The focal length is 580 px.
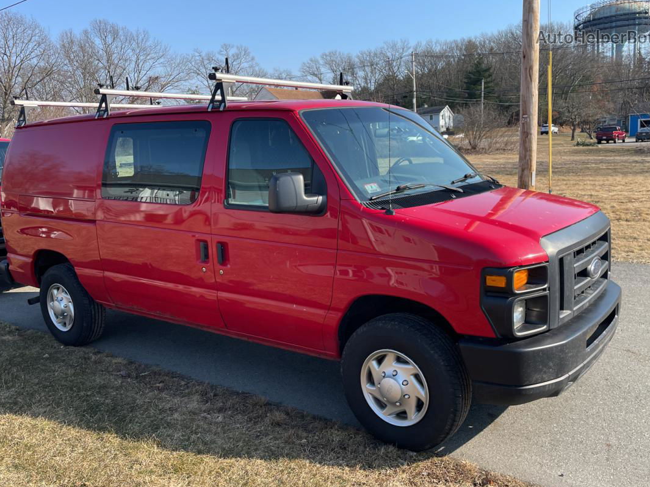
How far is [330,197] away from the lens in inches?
143

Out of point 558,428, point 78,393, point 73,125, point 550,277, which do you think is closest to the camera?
point 550,277

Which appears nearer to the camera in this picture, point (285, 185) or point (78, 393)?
point (285, 185)

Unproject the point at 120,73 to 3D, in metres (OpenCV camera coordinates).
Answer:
(-18.00, -15.00, 51.83)

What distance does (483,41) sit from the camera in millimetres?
79083

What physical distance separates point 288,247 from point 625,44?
7279 centimetres

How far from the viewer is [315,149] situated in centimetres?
378

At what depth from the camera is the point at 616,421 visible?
380 centimetres

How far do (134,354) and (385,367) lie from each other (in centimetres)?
292

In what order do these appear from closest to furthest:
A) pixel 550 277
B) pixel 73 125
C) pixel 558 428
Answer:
1. pixel 550 277
2. pixel 558 428
3. pixel 73 125

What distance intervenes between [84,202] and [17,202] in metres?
1.21

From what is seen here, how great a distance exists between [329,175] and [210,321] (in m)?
1.63

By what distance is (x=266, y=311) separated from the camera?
13.5ft

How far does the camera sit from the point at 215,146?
168 inches

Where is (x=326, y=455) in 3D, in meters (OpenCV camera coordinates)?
(0.01, 1.30, 3.56)

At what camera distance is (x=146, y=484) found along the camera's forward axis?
3.32 metres

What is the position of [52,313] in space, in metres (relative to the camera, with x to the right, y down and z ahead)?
(-2.70, 0.70, 5.84)

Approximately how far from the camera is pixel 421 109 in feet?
250

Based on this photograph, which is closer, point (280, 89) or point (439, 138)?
point (439, 138)

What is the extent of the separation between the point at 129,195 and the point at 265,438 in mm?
2323

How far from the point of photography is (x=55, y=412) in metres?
4.27

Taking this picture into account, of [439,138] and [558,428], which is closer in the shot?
[558,428]

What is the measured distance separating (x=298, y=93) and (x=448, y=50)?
260ft
